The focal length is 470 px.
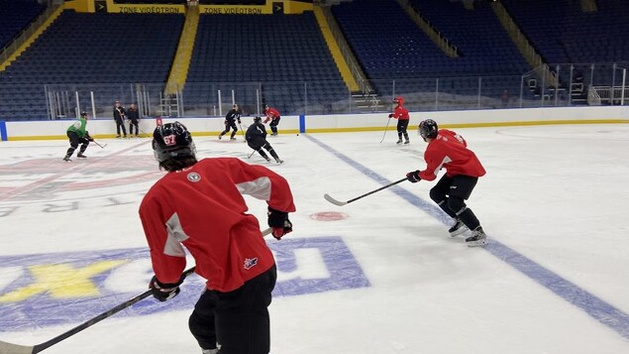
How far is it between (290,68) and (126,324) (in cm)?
1777

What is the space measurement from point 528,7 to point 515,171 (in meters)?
19.9

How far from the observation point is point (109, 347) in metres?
2.35

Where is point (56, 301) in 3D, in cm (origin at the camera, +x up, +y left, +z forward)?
(-76, 156, 286)

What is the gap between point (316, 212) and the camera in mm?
4934

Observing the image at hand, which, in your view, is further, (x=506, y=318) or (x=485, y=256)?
(x=485, y=256)

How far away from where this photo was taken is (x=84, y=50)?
63.9ft

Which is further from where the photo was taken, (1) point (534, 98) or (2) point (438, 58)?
(2) point (438, 58)

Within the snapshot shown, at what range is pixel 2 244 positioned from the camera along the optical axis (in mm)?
4070

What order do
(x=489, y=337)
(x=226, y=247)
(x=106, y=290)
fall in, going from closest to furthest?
1. (x=226, y=247)
2. (x=489, y=337)
3. (x=106, y=290)

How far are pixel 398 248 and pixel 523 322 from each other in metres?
1.37

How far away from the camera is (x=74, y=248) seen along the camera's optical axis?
3898 mm

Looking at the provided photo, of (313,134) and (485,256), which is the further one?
(313,134)

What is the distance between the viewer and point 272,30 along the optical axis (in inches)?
882

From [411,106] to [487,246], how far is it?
500 inches

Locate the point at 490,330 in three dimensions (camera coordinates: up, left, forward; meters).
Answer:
(-0.78, -0.90, 2.41)

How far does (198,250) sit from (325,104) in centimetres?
1454

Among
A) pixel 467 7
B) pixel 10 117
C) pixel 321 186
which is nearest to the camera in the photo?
pixel 321 186

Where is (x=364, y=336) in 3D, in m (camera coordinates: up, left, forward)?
(-0.81, -0.25, 2.41)

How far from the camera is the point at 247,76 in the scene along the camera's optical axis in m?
18.6

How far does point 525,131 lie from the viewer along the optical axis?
1408cm

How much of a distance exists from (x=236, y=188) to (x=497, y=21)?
24815mm

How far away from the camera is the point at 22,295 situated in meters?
2.97
